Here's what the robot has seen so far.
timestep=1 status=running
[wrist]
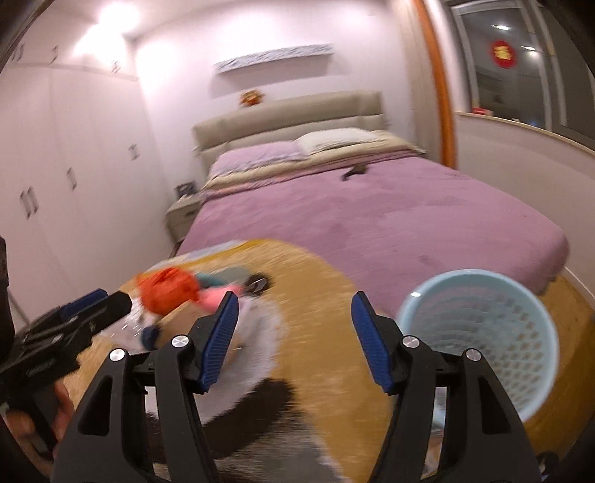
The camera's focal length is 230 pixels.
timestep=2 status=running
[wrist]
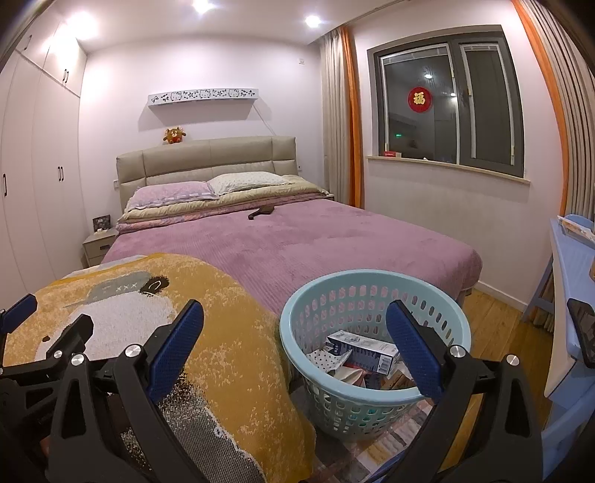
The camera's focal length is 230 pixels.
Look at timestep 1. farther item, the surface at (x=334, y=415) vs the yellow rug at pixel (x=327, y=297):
The yellow rug at pixel (x=327, y=297)
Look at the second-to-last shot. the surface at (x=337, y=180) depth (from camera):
4.5 feet
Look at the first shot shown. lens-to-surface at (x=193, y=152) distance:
6.9 feet
